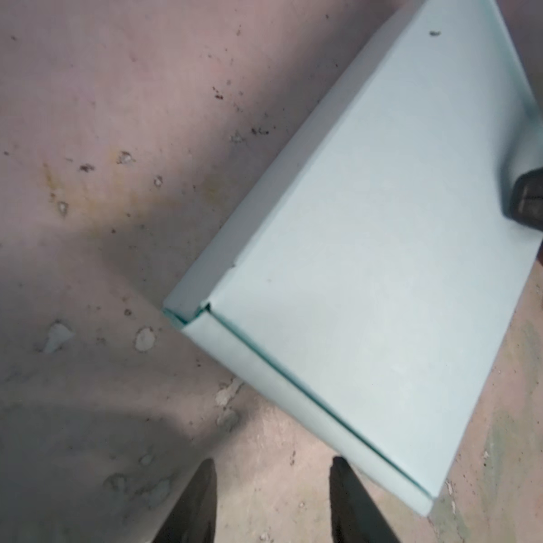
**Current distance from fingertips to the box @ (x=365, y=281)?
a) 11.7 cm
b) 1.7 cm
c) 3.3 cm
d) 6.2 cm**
d)

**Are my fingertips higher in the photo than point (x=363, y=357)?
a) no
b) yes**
a)

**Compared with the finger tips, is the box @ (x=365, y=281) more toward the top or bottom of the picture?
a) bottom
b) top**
b)

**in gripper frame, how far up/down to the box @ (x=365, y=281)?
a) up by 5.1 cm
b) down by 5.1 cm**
a)

